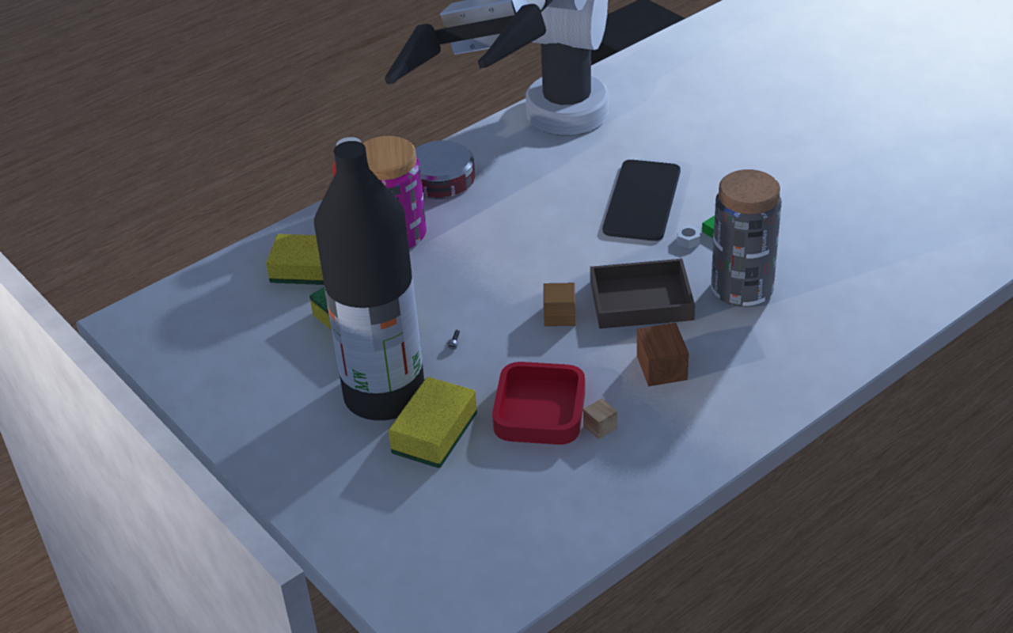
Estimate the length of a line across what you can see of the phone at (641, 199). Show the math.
Physical span ≈ 7.3 cm
Opposite edges: (614, 192), (670, 207)
Span in pixels = √((670 - 614)² + (207 - 192)²) = 58 px
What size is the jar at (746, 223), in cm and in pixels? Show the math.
Physical span ≈ 15.3 cm
Opposite edges: (740, 305), (751, 170)
Span in pixels = √((751 - 740)² + (305 - 170)²) = 135 px
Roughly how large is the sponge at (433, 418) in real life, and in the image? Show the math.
Physical span ≈ 9.2 cm
Opposite edges: (408, 458), (456, 385)
Span in pixels = √((456 - 408)² + (458 - 385)²) = 87 px
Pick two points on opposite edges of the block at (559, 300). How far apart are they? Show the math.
Physical span ≈ 4.7 cm
Opposite edges: (559, 282), (559, 325)
Span in pixels = 325 - 282 = 43 px
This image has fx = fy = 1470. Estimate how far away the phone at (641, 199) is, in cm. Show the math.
Depth = focal length × physical span / span in pixels = 1470 × 7.3 / 58 = 185.0 cm
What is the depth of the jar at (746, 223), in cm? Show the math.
Depth = focal length × physical span / span in pixels = 1470 × 15.3 / 135 = 166.6 cm
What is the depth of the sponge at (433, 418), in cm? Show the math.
Depth = focal length × physical span / span in pixels = 1470 × 9.2 / 87 = 155.4 cm
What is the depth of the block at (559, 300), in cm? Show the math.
Depth = focal length × physical span / span in pixels = 1470 × 4.7 / 43 = 160.7 cm
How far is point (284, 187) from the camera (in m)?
3.247
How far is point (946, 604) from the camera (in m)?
2.312
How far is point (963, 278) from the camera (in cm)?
166.5
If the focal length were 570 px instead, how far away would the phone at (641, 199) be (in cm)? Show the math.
Depth = focal length × physical span / span in pixels = 570 × 7.3 / 58 = 71.7 cm
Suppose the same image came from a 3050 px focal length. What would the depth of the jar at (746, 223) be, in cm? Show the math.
Depth = focal length × physical span / span in pixels = 3050 × 15.3 / 135 = 345.7 cm
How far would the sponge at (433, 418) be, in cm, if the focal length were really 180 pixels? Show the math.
Depth = focal length × physical span / span in pixels = 180 × 9.2 / 87 = 19.0 cm
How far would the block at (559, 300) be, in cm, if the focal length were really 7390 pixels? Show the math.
Depth = focal length × physical span / span in pixels = 7390 × 4.7 / 43 = 807.7 cm
